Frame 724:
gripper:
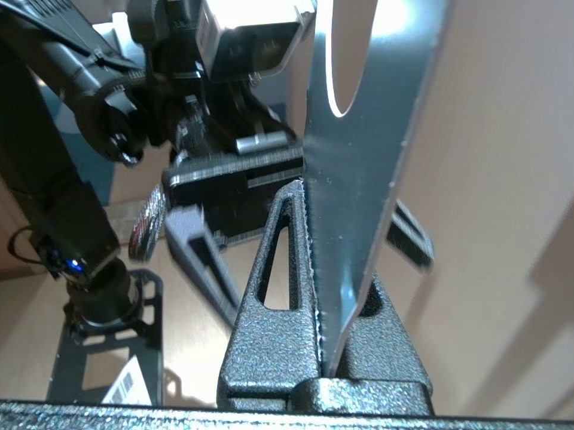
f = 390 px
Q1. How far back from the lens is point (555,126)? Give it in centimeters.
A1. 34.8 centimeters

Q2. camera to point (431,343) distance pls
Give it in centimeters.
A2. 65.8 centimeters

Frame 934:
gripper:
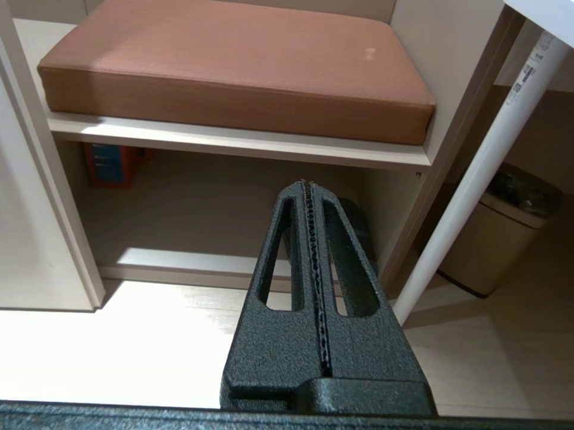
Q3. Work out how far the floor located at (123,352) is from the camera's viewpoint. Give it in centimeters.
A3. 79.2 centimeters

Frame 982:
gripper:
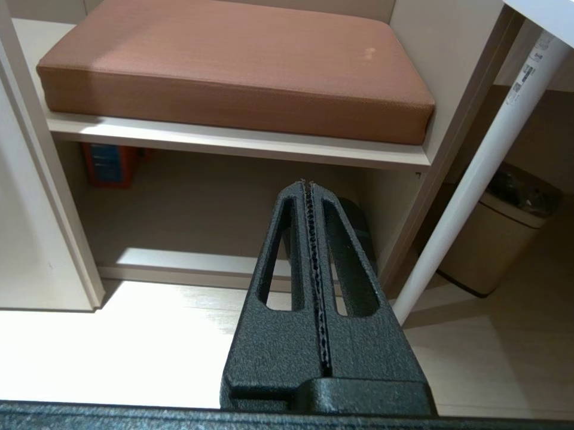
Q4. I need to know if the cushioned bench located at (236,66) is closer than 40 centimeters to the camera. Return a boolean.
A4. false

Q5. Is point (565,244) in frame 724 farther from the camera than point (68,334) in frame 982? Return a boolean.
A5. false

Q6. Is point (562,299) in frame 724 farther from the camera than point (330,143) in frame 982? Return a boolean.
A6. false

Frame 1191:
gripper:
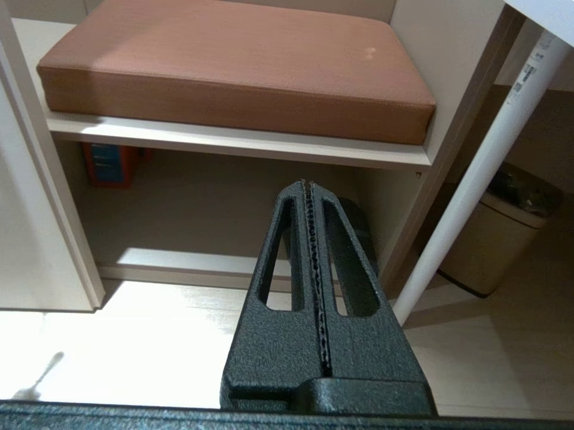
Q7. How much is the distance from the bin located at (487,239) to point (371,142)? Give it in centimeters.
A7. 40.1 centimeters

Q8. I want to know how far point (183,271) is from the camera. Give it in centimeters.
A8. 90.5 centimeters

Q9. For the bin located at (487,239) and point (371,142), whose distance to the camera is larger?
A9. the bin located at (487,239)

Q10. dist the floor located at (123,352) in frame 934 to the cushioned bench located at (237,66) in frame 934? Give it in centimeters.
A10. 61.5 centimeters

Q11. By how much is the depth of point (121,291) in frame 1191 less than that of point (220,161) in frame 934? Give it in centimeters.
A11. 29.1 centimeters

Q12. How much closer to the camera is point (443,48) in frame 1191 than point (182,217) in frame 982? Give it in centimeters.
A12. 34.1 centimeters

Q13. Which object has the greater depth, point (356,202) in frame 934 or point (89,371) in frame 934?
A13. point (356,202) in frame 934

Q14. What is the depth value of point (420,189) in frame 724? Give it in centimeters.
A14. 58.6 centimeters

